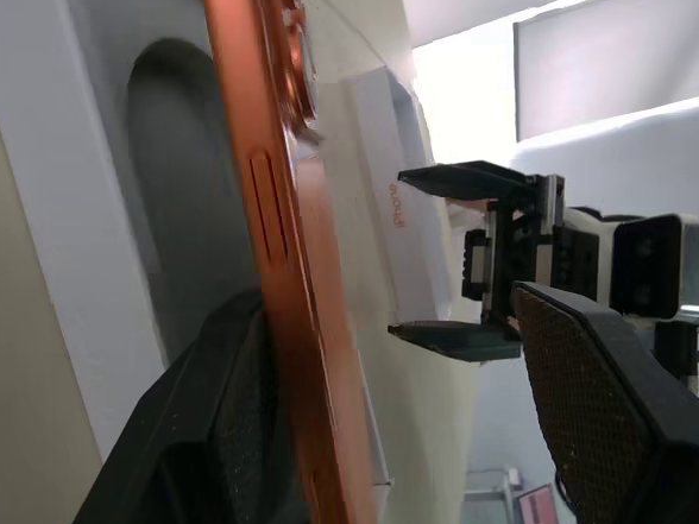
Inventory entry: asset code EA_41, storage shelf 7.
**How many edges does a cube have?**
Twelve

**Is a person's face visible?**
No, none is visible

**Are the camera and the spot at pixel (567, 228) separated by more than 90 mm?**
yes

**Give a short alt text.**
An orange phone is held on edge by a dark gripper, with another robotic gripper nearby.

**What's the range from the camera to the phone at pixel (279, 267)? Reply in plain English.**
Approximately 81 mm.

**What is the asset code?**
EA_41

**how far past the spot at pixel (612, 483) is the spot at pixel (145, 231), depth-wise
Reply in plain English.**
Just about 33 mm.

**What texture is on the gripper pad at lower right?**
A fine grid-like texture

